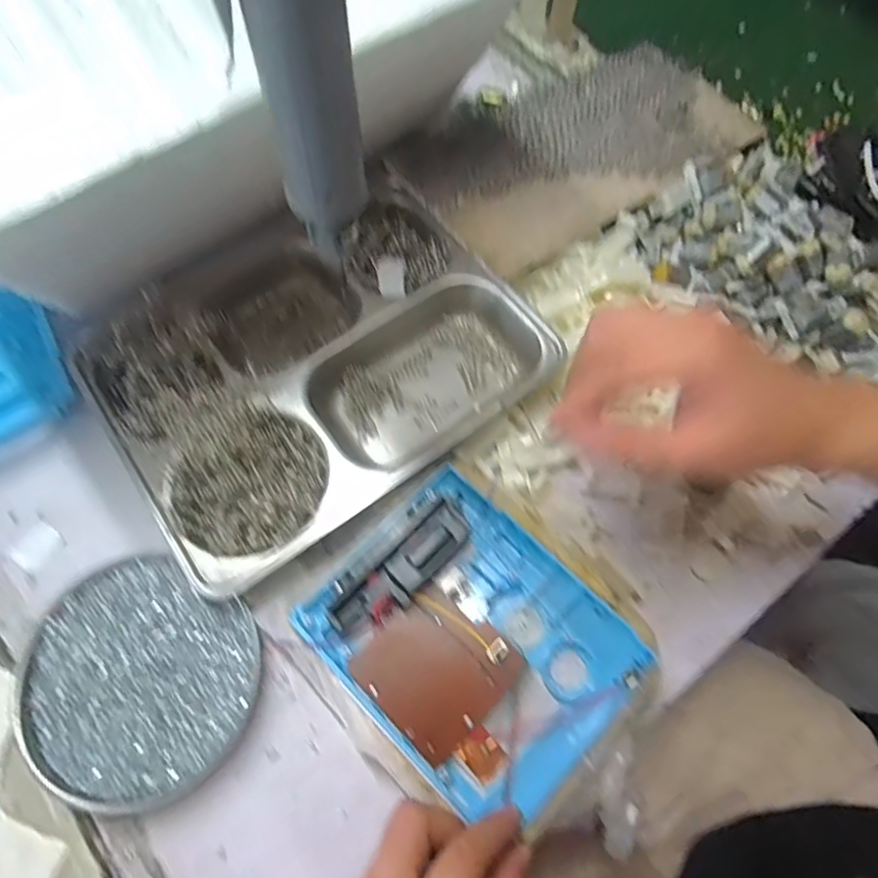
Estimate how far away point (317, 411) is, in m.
0.397
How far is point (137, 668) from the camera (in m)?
0.346
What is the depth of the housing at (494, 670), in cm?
33.0
